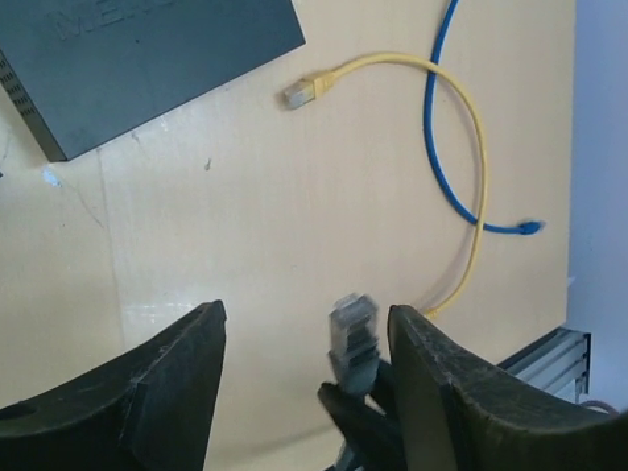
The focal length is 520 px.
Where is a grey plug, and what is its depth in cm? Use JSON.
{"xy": [352, 321], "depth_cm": 14.3}
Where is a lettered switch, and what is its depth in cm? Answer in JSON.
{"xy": [119, 27], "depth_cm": 22.9}
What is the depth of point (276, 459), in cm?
35.2
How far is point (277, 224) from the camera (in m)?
0.335
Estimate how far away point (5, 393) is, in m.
0.233
